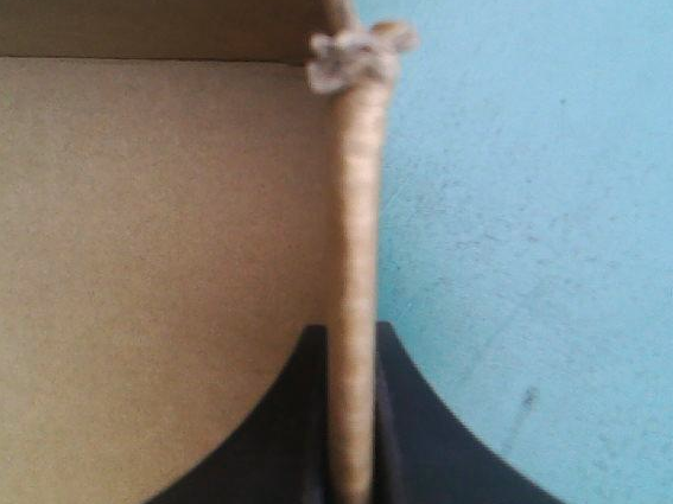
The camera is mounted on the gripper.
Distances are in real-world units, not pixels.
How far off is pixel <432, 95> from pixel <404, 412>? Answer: about 22.7 cm
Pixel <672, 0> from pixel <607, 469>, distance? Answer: about 22.9 cm
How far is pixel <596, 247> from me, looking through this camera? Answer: about 28.6 cm
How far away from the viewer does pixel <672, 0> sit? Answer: about 28.3 cm
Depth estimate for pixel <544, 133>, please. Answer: about 28.6 cm
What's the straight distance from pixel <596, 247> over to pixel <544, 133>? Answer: about 6.1 cm
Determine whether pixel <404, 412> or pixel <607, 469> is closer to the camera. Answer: pixel <404, 412>
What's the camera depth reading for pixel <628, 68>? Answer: about 28.4 cm
